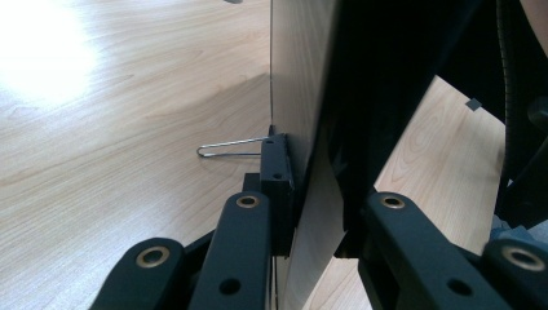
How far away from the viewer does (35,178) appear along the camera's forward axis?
0.682ft

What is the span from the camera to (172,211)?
0.747 feet

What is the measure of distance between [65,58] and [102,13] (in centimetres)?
9.6

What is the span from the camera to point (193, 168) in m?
0.257

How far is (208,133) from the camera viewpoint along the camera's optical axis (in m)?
0.286

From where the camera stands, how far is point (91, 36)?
0.311 metres

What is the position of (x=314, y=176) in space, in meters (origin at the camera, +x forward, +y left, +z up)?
(0.066, -0.010, -0.005)

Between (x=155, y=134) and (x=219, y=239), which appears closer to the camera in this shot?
(x=219, y=239)

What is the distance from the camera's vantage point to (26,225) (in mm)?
189

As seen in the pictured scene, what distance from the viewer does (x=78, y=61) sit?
0.937 feet

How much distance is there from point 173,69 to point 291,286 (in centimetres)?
29.2

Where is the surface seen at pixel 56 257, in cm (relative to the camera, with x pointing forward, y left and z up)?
(18.4, 14.4, -6.8)

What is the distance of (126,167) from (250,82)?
184 mm

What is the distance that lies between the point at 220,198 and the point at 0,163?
0.164m

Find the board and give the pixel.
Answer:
(300, 78)

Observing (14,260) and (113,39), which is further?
(113,39)

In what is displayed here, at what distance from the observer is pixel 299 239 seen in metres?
0.085

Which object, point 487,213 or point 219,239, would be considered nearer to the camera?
point 219,239
